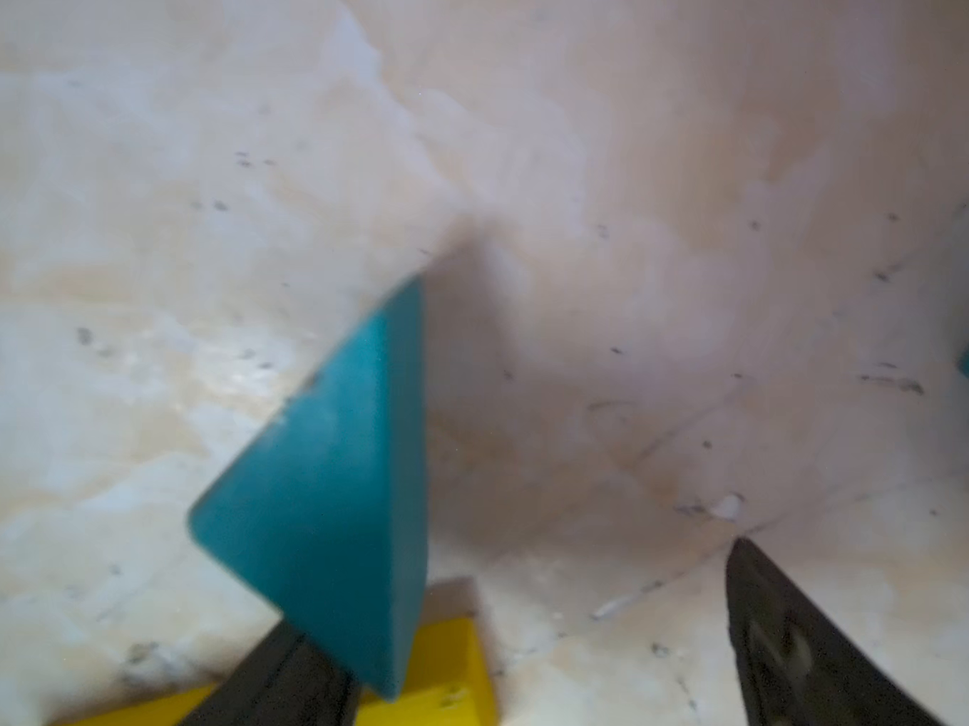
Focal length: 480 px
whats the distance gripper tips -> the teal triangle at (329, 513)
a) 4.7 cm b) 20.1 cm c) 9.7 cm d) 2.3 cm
a
